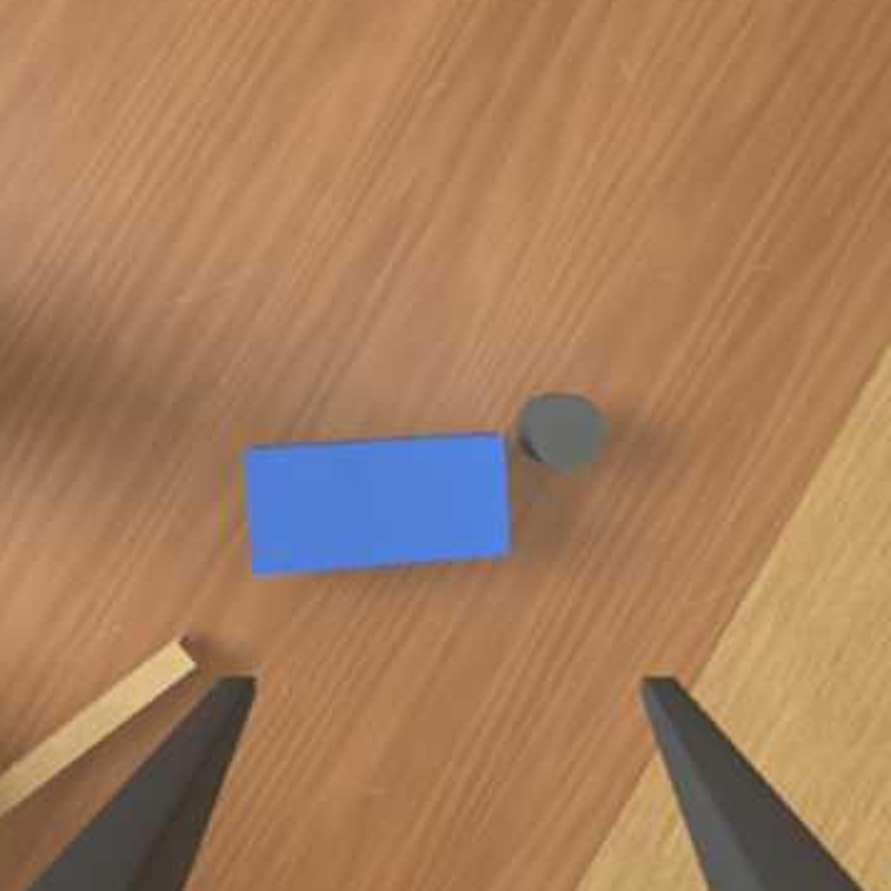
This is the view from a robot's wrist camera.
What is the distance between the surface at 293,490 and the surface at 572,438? ~113mm.
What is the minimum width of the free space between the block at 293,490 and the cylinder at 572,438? ~11mm.
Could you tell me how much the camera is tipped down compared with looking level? ~83°.
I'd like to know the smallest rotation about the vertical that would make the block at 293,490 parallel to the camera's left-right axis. ~3°.
